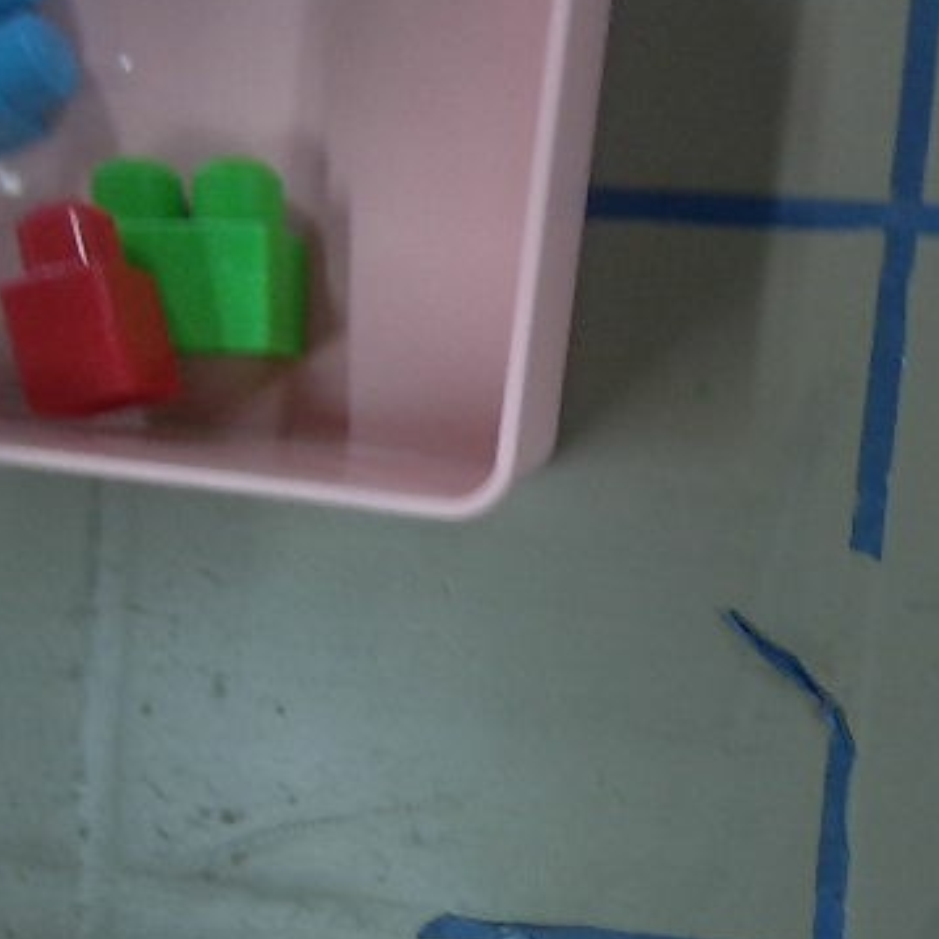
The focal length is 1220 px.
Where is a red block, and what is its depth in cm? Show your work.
Location: (87, 339)
Edges: (60, 202), (107, 412)
Size in pixels = sqrt((107 - 60)^2 + (412 - 202)^2) = 215 px
Actual size ≈ 6.0 cm
Depth = focal length * actual size / size in pixels = 1220 * 6.0 / 215 = 34.0 cm
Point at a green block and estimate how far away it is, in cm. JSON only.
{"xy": [224, 260], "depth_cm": 35.6}
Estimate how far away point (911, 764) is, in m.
0.382
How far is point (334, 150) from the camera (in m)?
0.384
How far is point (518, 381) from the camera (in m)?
0.281
